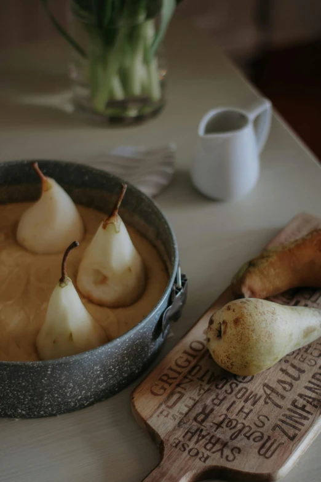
* **est. length of the white ceramic pitcher:** 0.11 meters
* **3D distance between the glass vase seen at (116,71) and the white ceramic pitcher seen at (230,149):** 0.16 meters
* **width across the glass vase:** 0.11 meters
* **distant one of the pear stem seen at (65,261), the white folded napkin:** the white folded napkin
